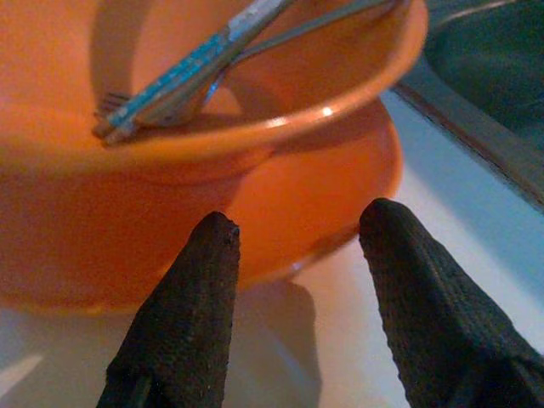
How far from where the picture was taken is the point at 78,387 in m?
0.104

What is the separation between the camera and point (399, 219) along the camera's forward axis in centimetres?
8.4

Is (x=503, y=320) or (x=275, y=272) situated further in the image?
(x=275, y=272)

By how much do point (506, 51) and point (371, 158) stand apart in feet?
0.930

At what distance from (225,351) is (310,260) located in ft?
0.158

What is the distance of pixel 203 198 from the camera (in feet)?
0.488

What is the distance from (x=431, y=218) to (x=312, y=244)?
0.208 feet

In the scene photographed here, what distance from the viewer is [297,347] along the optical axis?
112 mm

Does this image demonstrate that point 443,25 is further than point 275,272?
Yes

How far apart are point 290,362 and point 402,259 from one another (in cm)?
5.6

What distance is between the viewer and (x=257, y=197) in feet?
0.484

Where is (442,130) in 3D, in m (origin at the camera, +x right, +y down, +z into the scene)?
(0.095, -0.044, 0.194)

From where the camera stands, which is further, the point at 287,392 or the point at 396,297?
the point at 287,392

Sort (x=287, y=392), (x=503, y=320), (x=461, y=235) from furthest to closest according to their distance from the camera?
(x=461, y=235)
(x=287, y=392)
(x=503, y=320)

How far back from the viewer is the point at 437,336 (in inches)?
2.43

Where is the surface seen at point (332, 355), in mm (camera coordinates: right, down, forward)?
(18, 47, 110)

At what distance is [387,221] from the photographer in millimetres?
87

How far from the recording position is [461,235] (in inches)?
5.70

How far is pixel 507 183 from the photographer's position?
0.165 meters

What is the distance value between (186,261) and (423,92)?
20.6cm

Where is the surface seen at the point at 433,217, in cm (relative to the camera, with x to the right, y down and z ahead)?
(7.0, 0.4, 15.1)

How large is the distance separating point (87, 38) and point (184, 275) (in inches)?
6.00

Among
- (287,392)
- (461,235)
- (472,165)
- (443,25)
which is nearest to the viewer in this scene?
(287,392)
